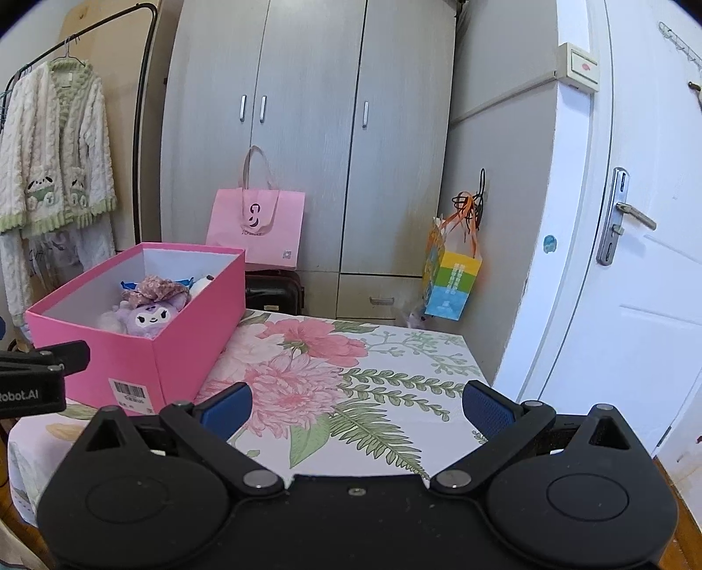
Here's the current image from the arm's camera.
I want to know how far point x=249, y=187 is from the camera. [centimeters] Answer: 104.7
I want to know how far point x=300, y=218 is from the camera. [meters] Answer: 1.008
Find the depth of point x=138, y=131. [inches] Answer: 28.0
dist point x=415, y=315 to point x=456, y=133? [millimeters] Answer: 723
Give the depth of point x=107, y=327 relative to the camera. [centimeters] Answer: 34.5
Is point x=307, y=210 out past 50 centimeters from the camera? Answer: yes
